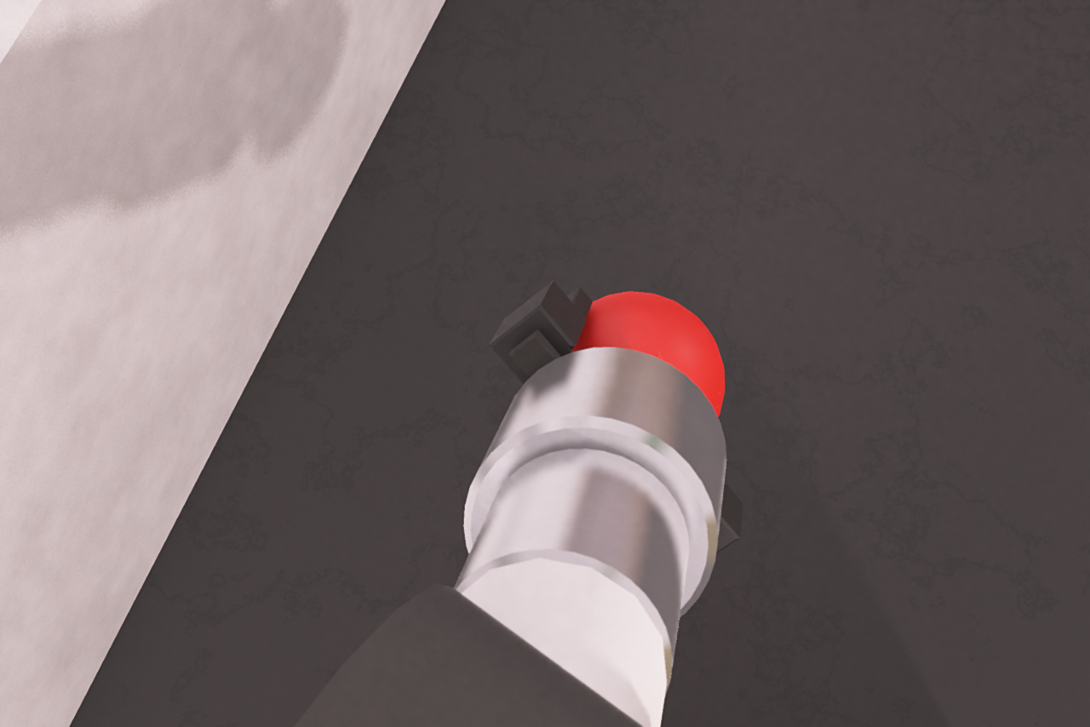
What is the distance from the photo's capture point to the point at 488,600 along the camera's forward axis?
0.332 meters

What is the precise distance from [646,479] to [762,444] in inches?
18.41

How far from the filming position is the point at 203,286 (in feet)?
2.499

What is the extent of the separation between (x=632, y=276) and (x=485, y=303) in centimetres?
9.2

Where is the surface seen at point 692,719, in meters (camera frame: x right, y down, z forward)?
(0.081, 0.195, 0.793)

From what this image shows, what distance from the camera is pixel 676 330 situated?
1.663 ft

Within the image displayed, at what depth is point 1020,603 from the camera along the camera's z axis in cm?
81.5

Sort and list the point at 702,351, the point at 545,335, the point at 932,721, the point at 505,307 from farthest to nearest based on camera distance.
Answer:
the point at 505,307, the point at 932,721, the point at 702,351, the point at 545,335

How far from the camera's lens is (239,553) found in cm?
83.3

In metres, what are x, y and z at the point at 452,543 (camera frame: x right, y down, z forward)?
(-0.053, 0.104, 0.833)

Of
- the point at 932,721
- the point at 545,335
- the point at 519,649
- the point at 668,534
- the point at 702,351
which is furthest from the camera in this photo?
the point at 932,721

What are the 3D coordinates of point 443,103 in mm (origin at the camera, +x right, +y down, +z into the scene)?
(-67, -170, 949)

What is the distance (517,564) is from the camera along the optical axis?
346mm

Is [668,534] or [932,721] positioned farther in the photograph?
[932,721]

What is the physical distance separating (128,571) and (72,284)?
22.9 centimetres

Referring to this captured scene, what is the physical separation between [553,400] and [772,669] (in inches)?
16.94

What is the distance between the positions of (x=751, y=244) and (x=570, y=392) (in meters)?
0.502

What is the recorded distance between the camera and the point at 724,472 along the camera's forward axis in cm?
45.1

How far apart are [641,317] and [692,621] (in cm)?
34.9

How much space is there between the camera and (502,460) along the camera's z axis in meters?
0.412

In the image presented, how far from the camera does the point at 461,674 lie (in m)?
0.273

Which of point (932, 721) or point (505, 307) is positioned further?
point (505, 307)
